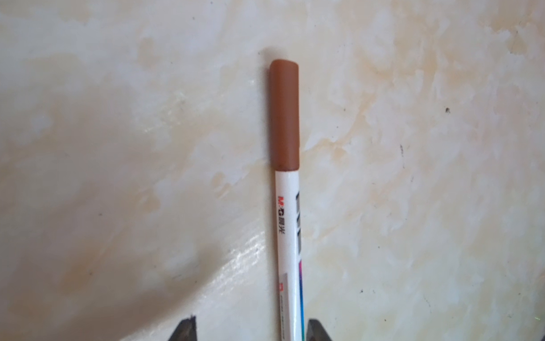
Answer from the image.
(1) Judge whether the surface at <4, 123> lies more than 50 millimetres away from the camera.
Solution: Yes.
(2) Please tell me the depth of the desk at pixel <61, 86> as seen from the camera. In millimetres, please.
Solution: The camera is 90 millimetres from the desk at pixel <61, 86>.
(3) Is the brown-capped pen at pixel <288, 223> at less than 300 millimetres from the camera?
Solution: Yes.
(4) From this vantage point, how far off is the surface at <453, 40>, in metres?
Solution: It's roughly 0.189 metres from the lens.
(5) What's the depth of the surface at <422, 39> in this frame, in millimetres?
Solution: 175 millimetres, roughly.
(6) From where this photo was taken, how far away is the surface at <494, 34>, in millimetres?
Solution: Around 211 millimetres.
